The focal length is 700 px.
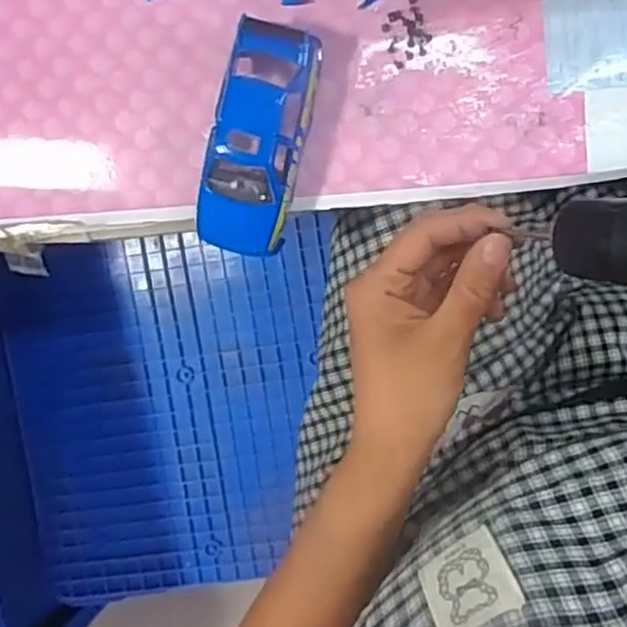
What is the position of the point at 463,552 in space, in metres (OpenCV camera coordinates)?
(0.070, 0.106, 0.316)

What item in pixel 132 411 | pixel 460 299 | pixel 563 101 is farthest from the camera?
pixel 132 411

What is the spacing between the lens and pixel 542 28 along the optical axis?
375 mm

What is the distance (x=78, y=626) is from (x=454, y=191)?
0.960 meters

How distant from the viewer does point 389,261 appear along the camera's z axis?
0.333 meters

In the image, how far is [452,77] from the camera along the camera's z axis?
392 millimetres

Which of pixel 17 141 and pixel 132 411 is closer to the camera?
pixel 17 141

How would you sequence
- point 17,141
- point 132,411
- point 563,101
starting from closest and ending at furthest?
1. point 563,101
2. point 17,141
3. point 132,411

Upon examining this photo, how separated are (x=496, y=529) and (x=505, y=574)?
2.7 cm

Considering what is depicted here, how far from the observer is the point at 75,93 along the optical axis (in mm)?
436

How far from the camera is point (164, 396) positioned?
970 millimetres

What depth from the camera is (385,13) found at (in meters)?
0.393

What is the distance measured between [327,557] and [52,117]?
0.300 meters

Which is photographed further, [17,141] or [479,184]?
[17,141]

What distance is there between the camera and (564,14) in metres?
0.372

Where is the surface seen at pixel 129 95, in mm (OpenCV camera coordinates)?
(-106, -132, 430)

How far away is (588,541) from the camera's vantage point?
0.994ft

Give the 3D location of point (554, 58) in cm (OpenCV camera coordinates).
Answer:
(13.8, -14.5, 37.7)

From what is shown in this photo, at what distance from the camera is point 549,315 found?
50.7 centimetres

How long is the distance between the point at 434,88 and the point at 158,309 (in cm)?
63.0

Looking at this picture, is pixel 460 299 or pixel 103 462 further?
pixel 103 462

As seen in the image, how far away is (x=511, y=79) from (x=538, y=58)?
0.74 inches

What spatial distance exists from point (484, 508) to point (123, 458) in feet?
2.394
